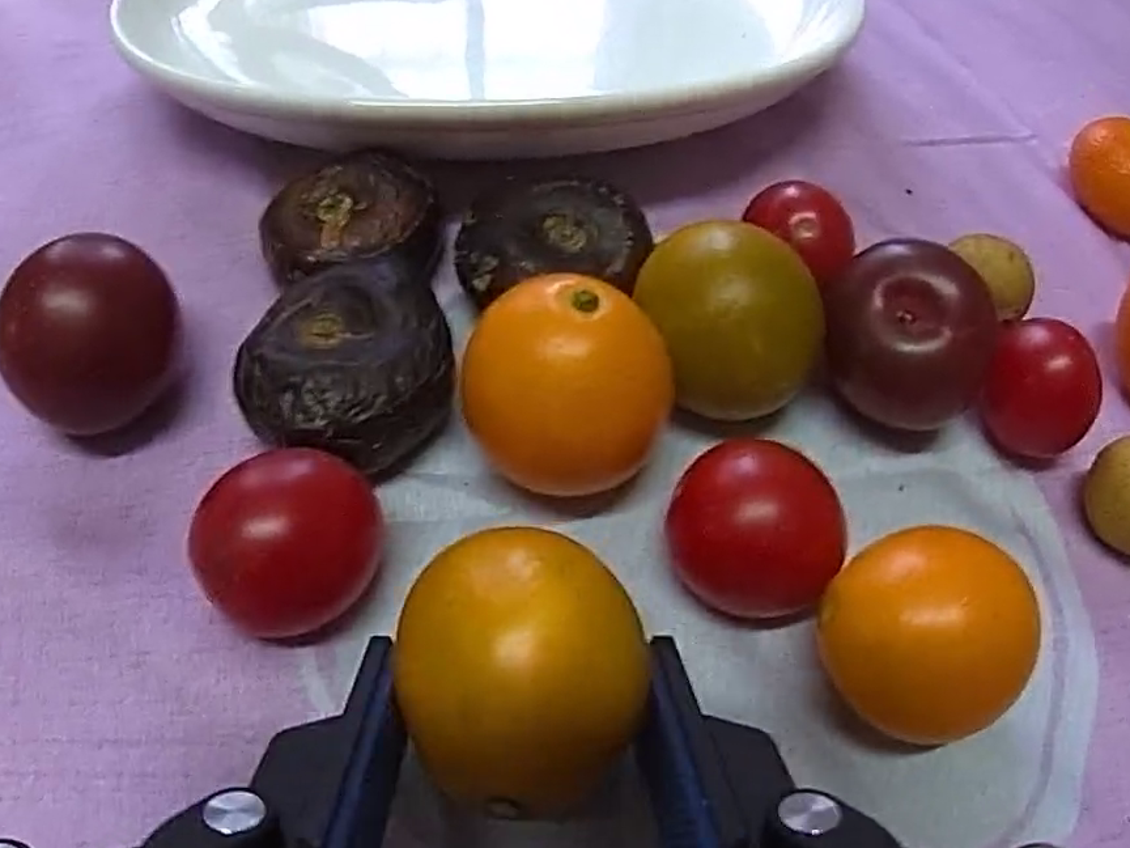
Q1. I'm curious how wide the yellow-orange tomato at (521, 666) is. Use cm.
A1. 3.4 centimetres

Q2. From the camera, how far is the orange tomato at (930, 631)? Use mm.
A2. 104 millimetres

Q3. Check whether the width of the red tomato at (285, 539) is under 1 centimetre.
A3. No

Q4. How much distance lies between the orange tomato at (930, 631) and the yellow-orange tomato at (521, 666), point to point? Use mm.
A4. 60 millimetres

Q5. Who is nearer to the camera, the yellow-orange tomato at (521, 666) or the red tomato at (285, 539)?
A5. The yellow-orange tomato

